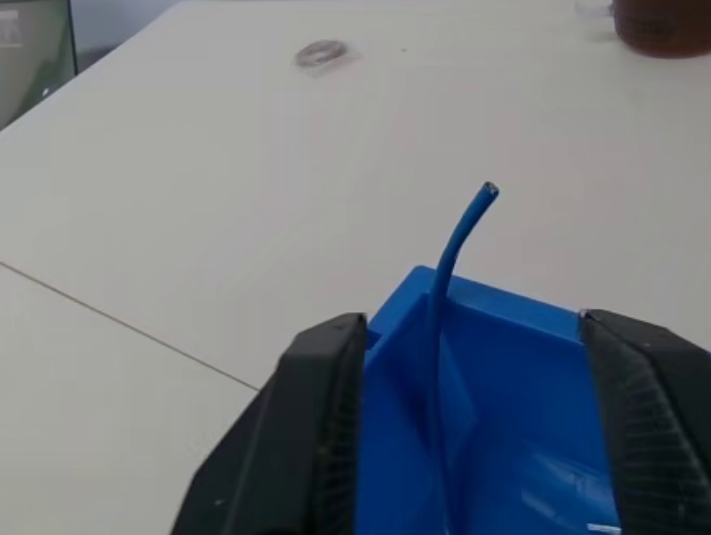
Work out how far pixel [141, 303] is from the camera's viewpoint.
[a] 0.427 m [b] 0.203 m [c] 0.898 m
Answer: a
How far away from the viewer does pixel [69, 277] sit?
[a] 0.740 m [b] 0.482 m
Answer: b
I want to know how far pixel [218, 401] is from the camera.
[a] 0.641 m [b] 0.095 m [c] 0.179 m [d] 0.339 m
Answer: d
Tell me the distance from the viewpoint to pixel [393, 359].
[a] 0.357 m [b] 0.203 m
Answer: b
